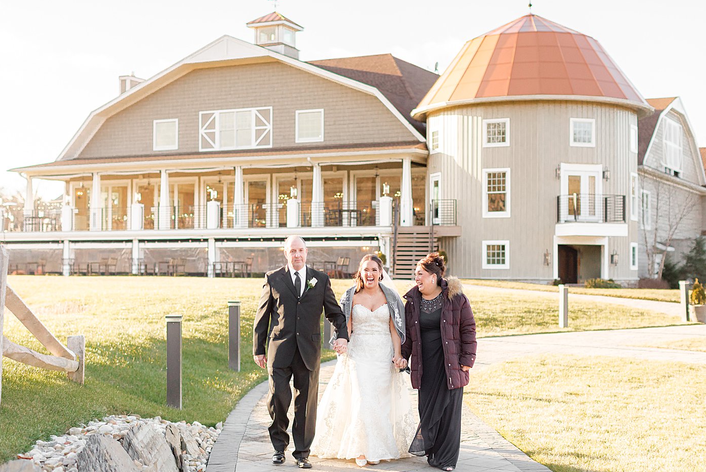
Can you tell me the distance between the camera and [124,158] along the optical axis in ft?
108

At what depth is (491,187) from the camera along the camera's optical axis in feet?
95.3

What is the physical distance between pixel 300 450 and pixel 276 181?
27.2 metres

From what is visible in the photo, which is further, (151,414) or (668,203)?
(668,203)

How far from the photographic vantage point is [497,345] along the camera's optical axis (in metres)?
16.7

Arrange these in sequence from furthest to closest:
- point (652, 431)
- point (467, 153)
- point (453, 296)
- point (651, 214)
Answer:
point (651, 214) → point (467, 153) → point (652, 431) → point (453, 296)

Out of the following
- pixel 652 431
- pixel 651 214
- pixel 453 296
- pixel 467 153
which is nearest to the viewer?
pixel 453 296

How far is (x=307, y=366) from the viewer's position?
23.9 ft

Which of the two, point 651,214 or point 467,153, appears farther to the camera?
point 651,214

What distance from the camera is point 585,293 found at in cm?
2516

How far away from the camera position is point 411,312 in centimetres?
757

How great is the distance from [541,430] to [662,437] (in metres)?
1.27

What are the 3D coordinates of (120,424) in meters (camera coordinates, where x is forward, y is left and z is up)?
(7.45, 2.08, -1.68)

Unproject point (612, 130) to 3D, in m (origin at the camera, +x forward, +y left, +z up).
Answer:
(29.23, -9.05, 3.69)

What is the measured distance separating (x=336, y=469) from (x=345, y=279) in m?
18.8

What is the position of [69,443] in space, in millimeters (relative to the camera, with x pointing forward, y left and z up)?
(6547, 2228, -1627)

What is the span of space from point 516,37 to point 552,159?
15.8 feet

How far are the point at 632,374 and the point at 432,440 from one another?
6.80 m

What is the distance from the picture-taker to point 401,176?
32710 millimetres

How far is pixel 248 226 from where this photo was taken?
32.1 m

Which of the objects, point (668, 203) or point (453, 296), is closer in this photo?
point (453, 296)

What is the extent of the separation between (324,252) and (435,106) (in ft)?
21.6

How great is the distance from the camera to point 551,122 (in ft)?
93.7
